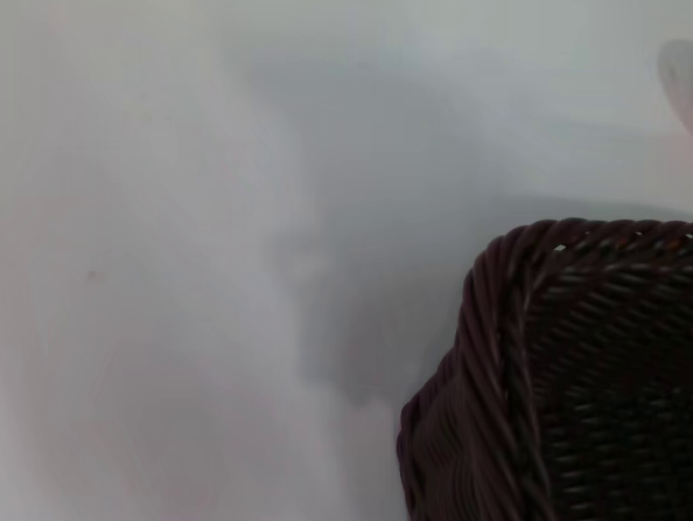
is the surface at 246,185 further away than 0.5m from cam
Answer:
no
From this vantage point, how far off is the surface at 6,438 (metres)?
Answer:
0.228m
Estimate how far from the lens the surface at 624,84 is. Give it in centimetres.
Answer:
38.8cm
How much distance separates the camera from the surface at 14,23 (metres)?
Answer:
0.279m
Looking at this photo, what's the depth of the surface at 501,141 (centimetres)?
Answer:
34.3cm
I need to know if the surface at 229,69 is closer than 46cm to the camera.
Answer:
yes
